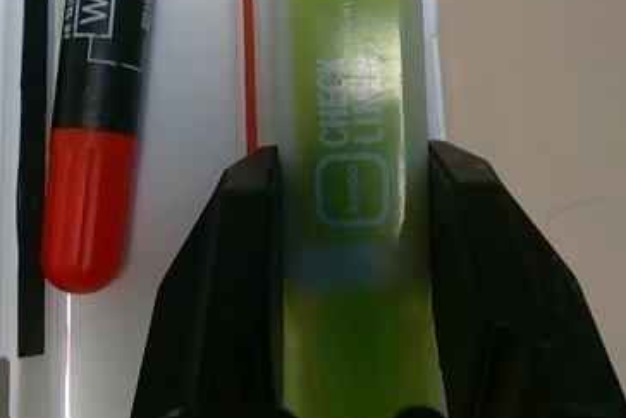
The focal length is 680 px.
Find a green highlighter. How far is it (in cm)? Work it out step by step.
Position in the image: (349, 45)
Edges: (275, 132), (425, 127)
Size in the image = sqrt((425 - 275)^2 + (132 - 127)^2) = 150 px
True size: about 2.5 cm
Distance from the camera = focal length * true size / size in the image = 680 * 2.5 / 150 = 11.3 cm
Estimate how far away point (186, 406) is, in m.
0.067
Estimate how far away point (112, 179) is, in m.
0.138
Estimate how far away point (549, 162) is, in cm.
14.1
